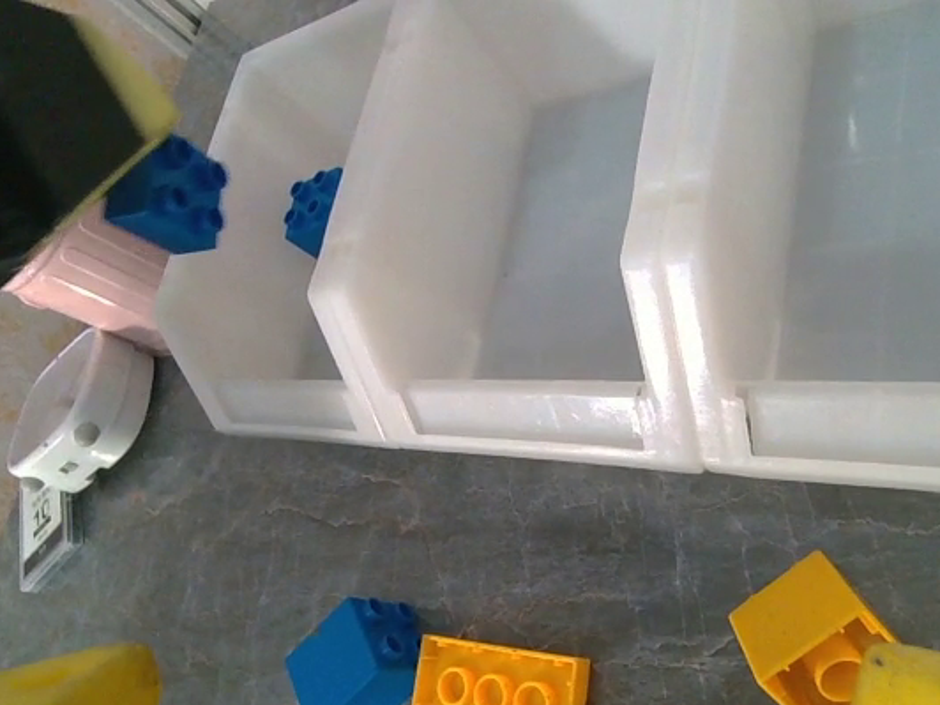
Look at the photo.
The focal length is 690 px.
[request] Would the gripper be moving away from the blue brick located at <350, 670> if it shifted to the right? Yes or no?
[reply] Yes.
[request] gripper needs to avoid the blue cube located at <311, 195> — move left or right?
[reply] Right.
[request] For the gripper to avoid the blue cube located at <311, 195>, is the correct image-space direction down or up?
[reply] Down.
[request] Picture the gripper moving 6.3 centimeters forward the way it points: would its fingertips end up past the blue brick located at <350, 670>? Yes or no?
[reply] No.
[request] vertically in the picture, does the blue brick located at <350, 670> go down or up to reach the blue cube located at <311, 195>?
[reply] Up.
